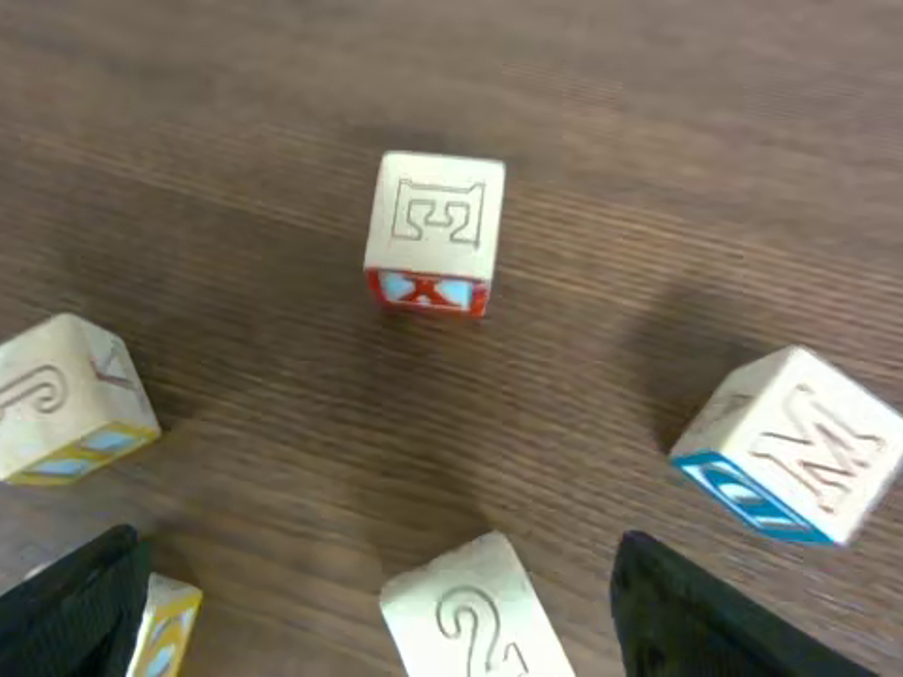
Would turning the camera right reduce the error in centring the cube @ (792, 448)?
Answer: yes
If the cube @ (792, 448) and the faintly marked block @ (53, 388) swapped places, would the cube @ (792, 448) end up farther left in the picture?
Answer: yes
From the camera's perspective, should a hand pushing the faintly marked block @ (53, 388) sideways away from the gripper start on its left or right side?
Answer: right
